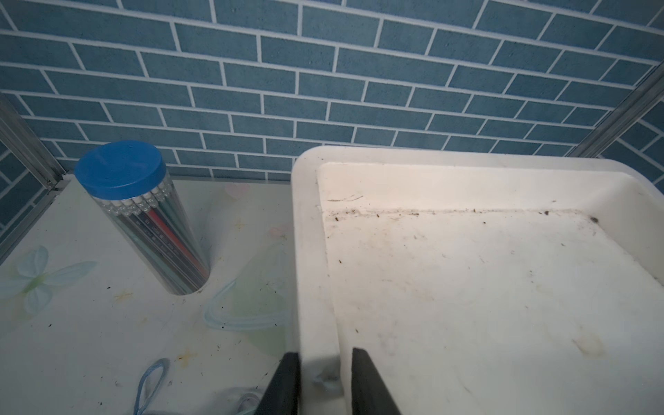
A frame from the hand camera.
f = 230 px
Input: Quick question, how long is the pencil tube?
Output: 204 millimetres
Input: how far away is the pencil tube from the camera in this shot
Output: 233 millimetres
